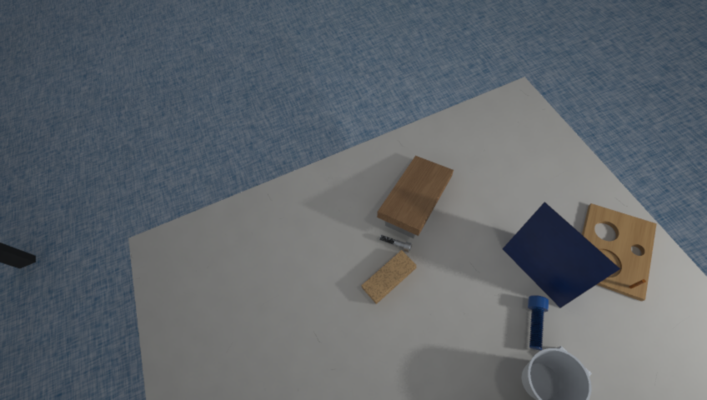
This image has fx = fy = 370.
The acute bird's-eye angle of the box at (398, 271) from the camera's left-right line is 40°.
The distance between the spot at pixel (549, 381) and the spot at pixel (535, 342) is 0.06 meters.
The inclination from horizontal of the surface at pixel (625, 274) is 1°.
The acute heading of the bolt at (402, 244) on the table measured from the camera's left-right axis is 24°.
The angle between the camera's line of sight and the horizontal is 62°.
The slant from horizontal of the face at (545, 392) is 0°.
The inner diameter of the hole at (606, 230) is 0.04 meters.
